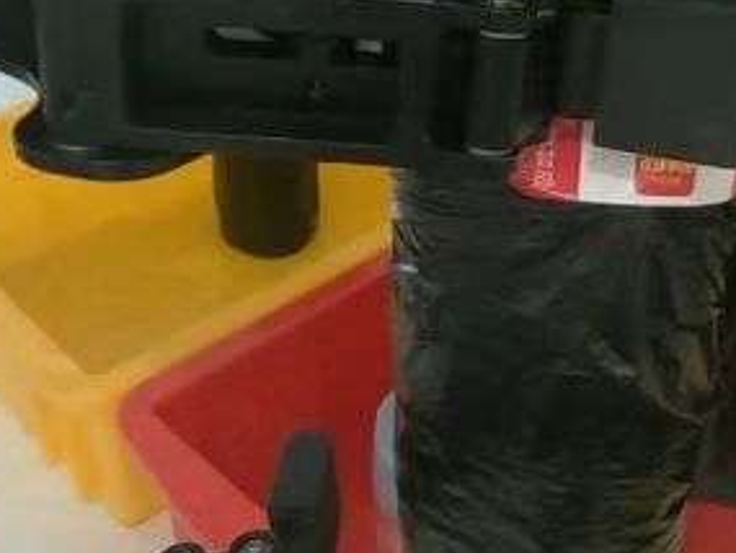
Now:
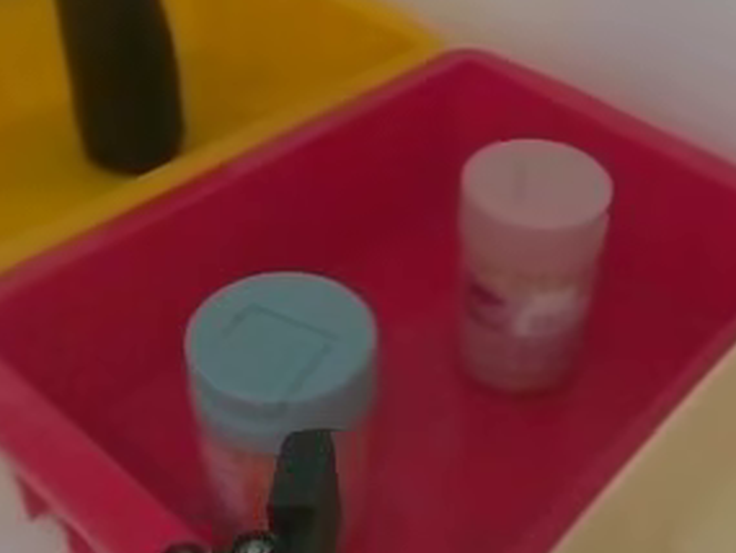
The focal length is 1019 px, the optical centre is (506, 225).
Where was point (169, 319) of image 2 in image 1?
[324, 404]
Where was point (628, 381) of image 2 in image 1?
out of view
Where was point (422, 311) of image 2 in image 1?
hidden
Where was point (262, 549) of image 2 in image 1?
on the gripper
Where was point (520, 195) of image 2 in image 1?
hidden
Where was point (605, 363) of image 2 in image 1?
out of view
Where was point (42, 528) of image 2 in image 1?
out of view
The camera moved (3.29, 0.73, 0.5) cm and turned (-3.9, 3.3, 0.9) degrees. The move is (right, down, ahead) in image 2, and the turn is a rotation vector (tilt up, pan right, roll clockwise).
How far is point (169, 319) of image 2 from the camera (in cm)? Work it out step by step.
Same point in image 1: (324, 404)
Lens distortion: small
With the camera's turn undone = (324, 404) rotated by (3.9, -3.3, -0.9) degrees = (267, 338)
Shift in x = 267 - 169 = 98 px
Pixels from centre = 267 - 506 = -239 px
Depth = (focal length * move right - pixels from centre * move ahead) / shift = (1019 * 3.29 - (-239) * 0.5) / 98 = (3352.51 - (-119.5)) / 98 = 3472.01 / 98 = 35.4 cm
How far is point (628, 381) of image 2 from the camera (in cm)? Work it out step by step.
Same point in image 1: out of view, so can't triangulate
Estimated depth ≈ 38.2 cm
